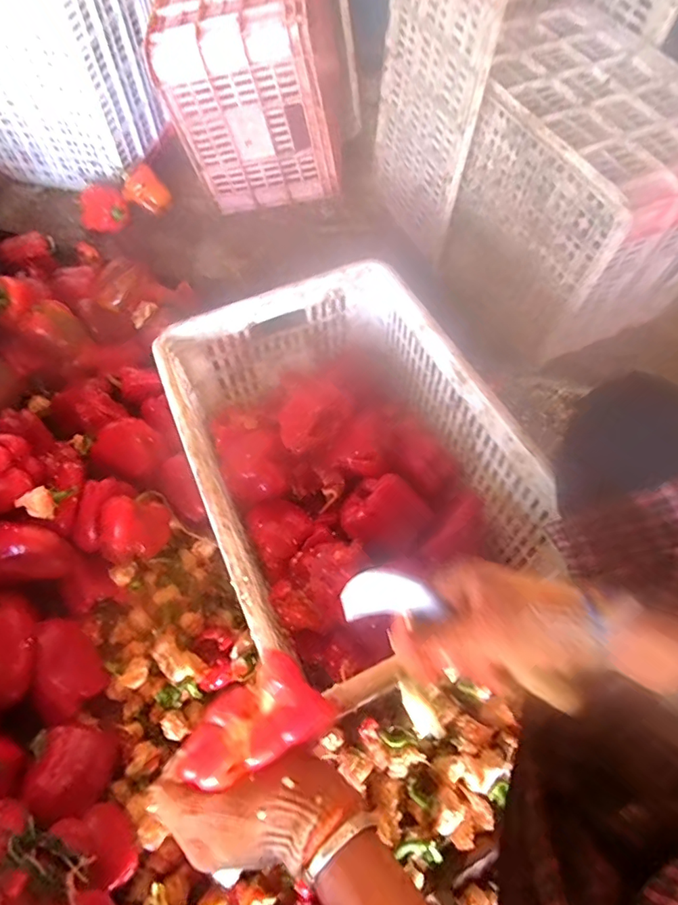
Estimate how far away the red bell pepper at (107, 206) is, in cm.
107.9
